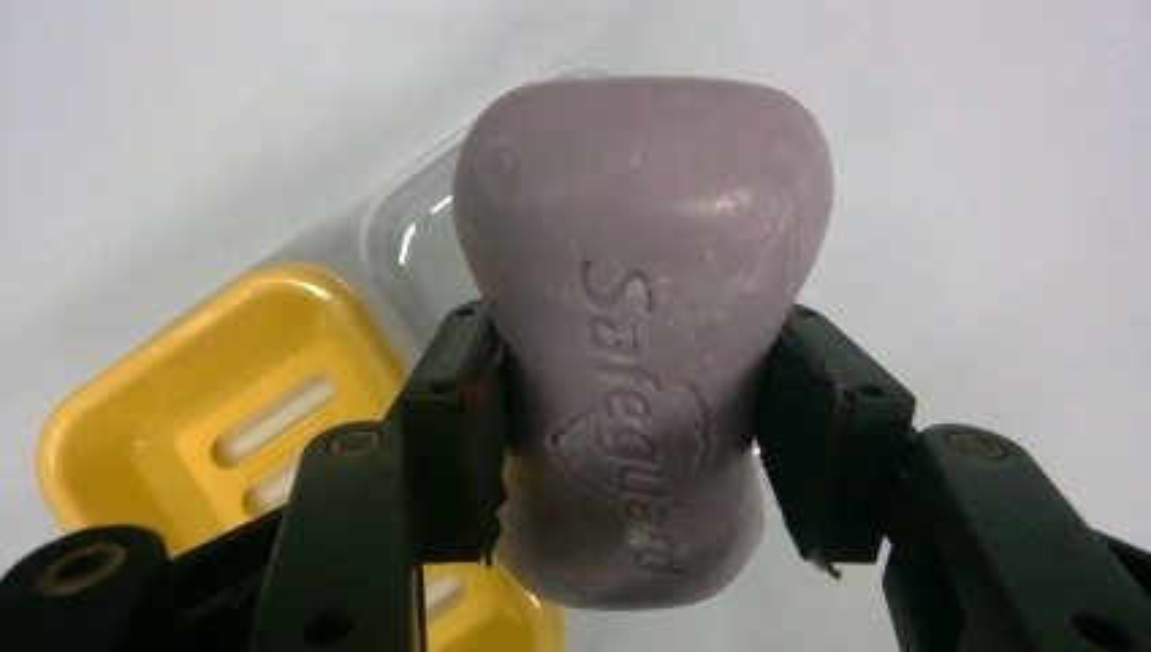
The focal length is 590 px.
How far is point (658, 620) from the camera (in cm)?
17.9
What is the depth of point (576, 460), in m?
0.087
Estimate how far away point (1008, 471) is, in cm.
6.3
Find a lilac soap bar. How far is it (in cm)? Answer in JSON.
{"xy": [644, 183], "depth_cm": 7.2}
